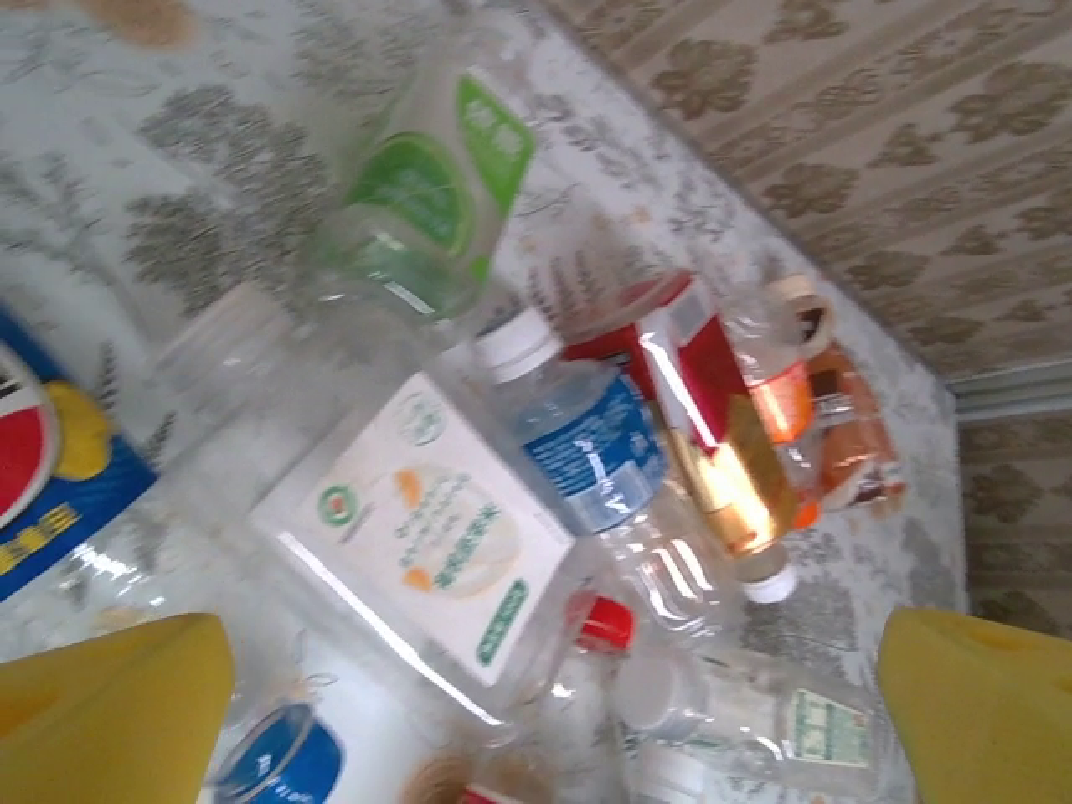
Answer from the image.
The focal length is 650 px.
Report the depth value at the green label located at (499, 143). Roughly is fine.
Approx. 10 in
